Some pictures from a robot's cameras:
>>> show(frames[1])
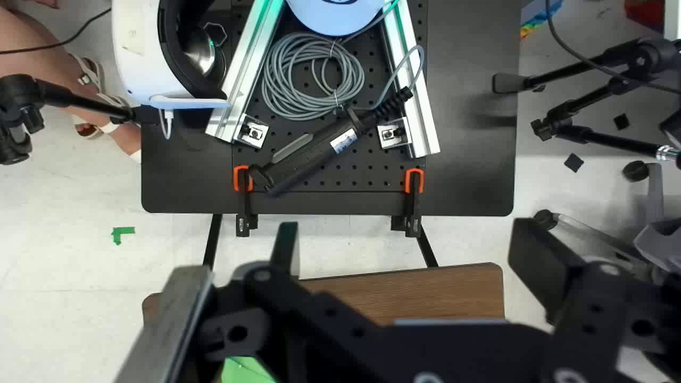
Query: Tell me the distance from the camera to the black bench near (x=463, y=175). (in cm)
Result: Around 67.5 cm
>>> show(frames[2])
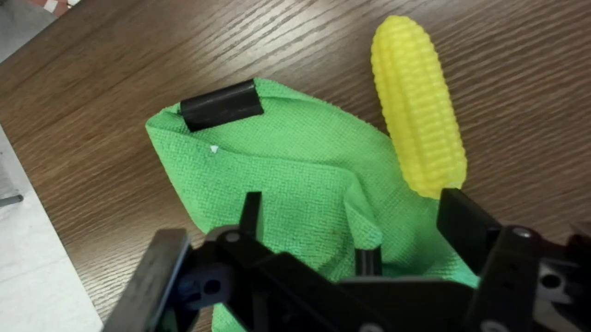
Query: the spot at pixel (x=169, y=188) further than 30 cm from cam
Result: No
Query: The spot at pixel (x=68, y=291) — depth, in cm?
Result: Around 119.0 cm
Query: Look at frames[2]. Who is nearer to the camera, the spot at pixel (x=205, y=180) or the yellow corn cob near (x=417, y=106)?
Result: The yellow corn cob near (x=417, y=106)
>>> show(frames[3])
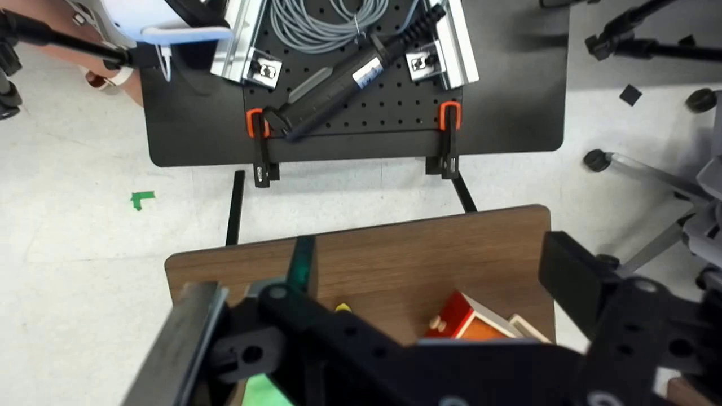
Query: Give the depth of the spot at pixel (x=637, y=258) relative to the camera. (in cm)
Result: Around 142.6 cm
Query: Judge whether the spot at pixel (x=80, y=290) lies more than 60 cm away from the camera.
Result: Yes
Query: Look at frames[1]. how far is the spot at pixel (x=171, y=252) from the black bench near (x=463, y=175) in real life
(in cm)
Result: Around 106.6 cm
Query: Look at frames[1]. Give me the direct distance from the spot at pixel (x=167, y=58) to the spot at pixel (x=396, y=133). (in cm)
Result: Around 35.4 cm
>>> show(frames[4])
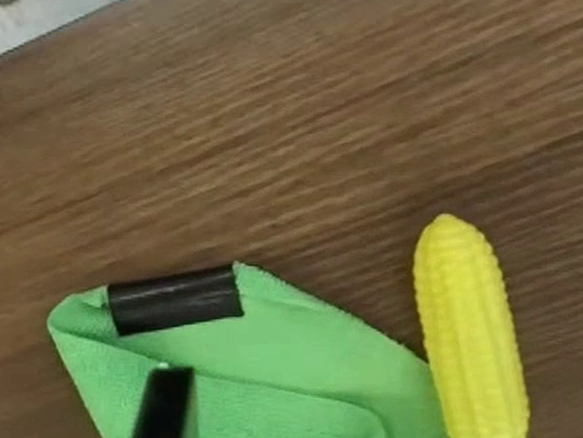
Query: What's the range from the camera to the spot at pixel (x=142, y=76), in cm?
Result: Around 36.8 cm
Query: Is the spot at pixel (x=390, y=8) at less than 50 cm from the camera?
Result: Yes
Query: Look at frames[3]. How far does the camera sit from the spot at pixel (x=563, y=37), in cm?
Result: Around 61.7 cm
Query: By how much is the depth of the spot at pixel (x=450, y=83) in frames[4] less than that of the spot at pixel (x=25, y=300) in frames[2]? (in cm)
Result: 89.9 cm
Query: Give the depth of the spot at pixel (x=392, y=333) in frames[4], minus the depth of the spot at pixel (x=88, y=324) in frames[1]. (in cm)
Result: -94.8 cm
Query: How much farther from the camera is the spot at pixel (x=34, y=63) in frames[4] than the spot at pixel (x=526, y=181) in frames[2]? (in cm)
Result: 19.0 cm
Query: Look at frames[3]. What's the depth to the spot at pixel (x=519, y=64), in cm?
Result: Around 62.0 cm
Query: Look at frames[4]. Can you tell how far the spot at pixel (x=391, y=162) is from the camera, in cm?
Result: Around 36.5 cm
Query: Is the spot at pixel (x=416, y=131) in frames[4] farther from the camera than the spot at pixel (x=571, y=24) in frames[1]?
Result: No
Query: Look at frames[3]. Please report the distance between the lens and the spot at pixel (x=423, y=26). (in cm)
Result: Around 55.4 cm
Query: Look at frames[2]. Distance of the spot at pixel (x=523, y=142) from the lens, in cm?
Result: Around 17.9 cm
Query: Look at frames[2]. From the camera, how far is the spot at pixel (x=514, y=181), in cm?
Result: Around 18.3 cm
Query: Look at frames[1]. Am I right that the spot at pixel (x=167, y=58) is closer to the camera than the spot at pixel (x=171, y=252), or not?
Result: Yes
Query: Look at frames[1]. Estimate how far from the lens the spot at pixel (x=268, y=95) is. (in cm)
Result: Around 63.9 cm
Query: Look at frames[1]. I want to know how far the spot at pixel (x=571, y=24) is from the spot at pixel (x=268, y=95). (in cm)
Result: Around 130.6 cm
